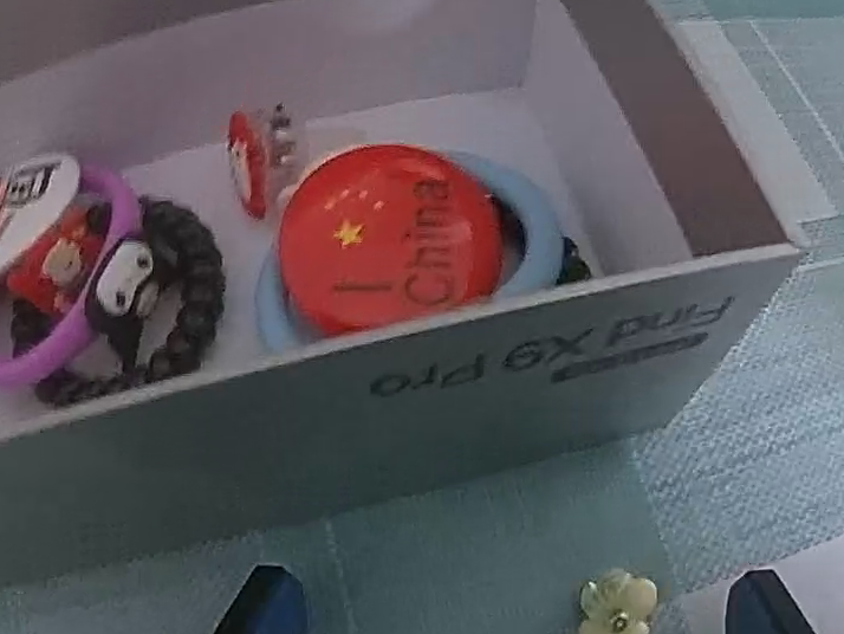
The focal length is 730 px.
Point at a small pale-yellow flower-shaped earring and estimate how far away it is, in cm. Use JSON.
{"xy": [617, 608], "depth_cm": 12.2}
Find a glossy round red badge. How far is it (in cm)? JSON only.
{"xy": [384, 241], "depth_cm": 13.0}
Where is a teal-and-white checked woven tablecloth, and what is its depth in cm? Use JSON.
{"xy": [810, 330], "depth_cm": 15.2}
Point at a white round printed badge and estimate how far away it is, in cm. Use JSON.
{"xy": [0, 218], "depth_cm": 11.9}
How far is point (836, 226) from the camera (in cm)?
16.4
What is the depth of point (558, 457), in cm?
13.6
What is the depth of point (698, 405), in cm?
14.3
